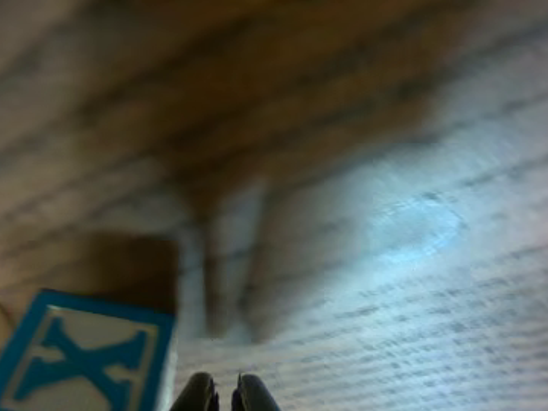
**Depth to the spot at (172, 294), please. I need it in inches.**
3.8 inches

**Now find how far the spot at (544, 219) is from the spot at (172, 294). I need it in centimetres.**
6.6 centimetres

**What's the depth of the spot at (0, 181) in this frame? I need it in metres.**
0.082 metres

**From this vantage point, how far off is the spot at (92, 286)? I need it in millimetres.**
95 millimetres

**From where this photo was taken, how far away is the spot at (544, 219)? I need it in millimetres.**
82 millimetres

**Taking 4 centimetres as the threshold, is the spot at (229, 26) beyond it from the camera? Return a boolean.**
true

